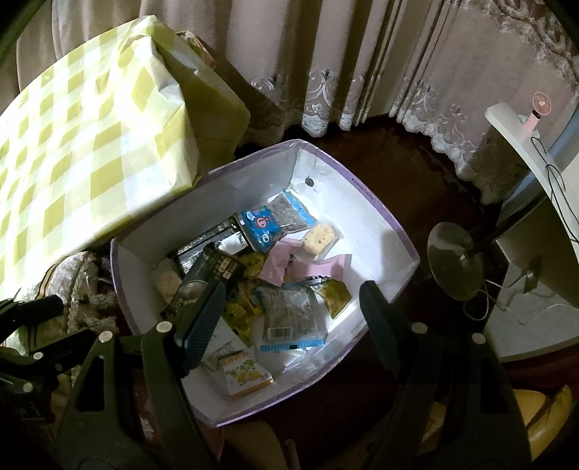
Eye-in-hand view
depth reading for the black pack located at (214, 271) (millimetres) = 270
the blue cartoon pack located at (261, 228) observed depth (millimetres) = 327
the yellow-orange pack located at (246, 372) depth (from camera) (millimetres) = 226
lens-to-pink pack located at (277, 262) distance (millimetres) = 313
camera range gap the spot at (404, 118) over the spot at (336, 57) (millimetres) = 580
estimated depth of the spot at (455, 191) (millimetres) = 1190
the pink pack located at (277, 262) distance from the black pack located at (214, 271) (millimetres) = 91
